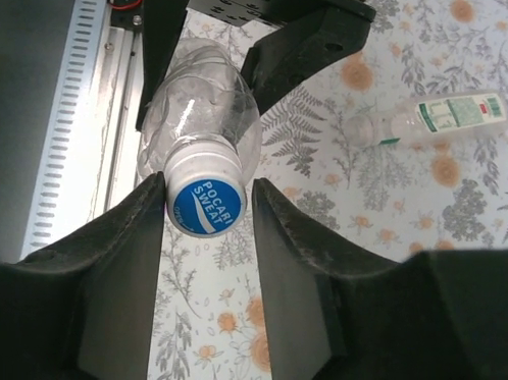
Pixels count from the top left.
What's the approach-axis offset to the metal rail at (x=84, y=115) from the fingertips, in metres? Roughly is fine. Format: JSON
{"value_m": 0.25}
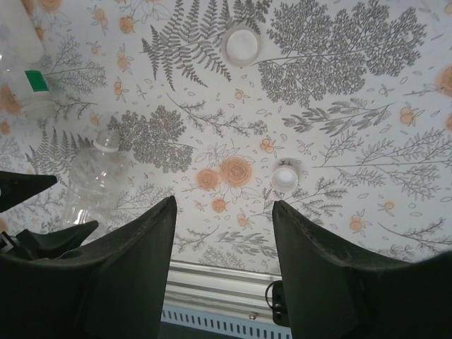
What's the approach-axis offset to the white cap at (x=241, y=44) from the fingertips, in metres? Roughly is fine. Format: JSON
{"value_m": 0.21}
